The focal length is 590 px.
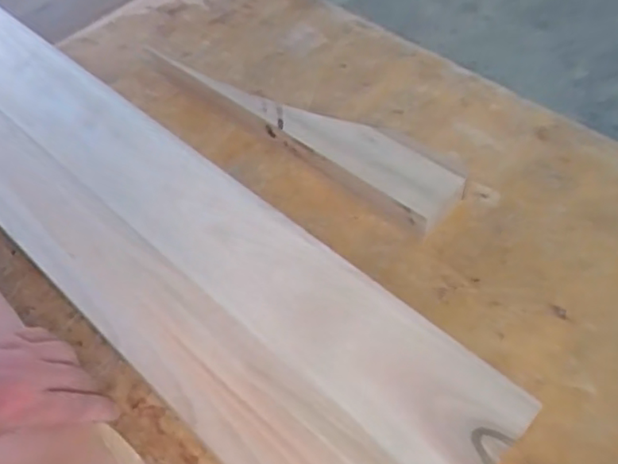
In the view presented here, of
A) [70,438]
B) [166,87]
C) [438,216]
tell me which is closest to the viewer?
[70,438]

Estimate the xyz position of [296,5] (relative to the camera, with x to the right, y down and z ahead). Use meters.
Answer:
(-0.016, -0.301, 0.784)

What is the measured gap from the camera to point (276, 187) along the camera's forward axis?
2.090 feet

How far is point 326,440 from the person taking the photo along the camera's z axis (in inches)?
17.01

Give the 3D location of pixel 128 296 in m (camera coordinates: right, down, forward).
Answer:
(-0.155, 0.056, 0.507)

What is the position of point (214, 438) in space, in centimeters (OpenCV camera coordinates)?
(-7.0, 15.3, 43.8)

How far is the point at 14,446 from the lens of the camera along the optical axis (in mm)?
419

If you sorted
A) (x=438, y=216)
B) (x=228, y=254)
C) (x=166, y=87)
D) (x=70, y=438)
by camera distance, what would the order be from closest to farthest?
(x=70, y=438), (x=228, y=254), (x=438, y=216), (x=166, y=87)

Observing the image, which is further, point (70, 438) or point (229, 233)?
point (229, 233)

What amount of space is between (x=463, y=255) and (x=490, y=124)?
0.185m

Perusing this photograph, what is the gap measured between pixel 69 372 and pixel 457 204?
0.390m

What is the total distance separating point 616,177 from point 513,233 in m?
0.143

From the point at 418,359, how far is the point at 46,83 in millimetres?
499

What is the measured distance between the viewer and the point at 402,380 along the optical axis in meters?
0.437

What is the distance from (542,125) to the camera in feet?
2.203

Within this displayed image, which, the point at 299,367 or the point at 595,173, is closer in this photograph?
the point at 299,367

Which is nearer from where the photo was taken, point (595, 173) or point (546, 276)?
point (546, 276)

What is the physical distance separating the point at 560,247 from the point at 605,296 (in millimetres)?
62

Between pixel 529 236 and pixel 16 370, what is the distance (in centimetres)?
46.4

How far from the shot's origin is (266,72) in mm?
727

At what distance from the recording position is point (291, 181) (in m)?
0.631

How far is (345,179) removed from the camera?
60.4cm

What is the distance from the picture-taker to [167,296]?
0.506 meters
